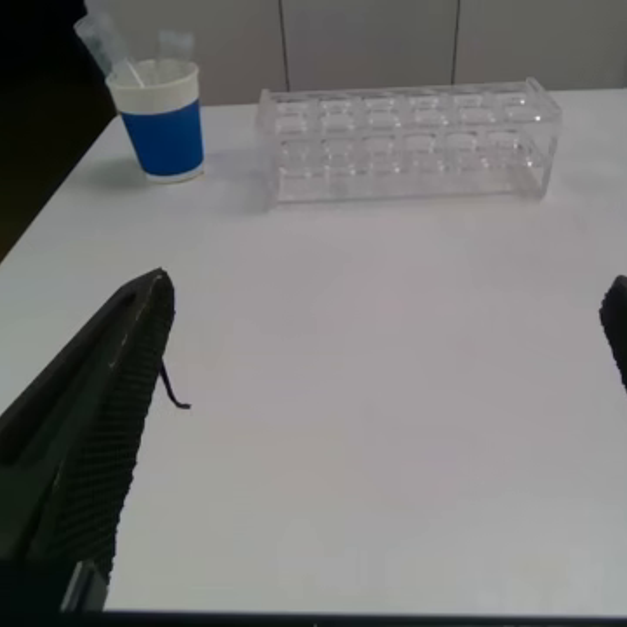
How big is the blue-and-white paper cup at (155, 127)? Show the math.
True size ≈ 10.7 cm
Edge pixels: (151, 60), (159, 182)
Size in pixels = sqrt((159 - 151)^2 + (182 - 60)^2) = 122 px
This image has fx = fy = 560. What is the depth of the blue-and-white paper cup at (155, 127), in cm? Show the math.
Distance = focal length * true size / size in pixels = 560 * 10.7 / 122 = 49.1 cm
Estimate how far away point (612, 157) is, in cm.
52.2
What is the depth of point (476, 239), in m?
0.430
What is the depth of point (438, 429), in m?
0.300
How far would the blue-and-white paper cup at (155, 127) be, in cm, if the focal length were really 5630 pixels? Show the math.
Distance = focal length * true size / size in pixels = 5630 * 10.7 / 122 = 493.8 cm
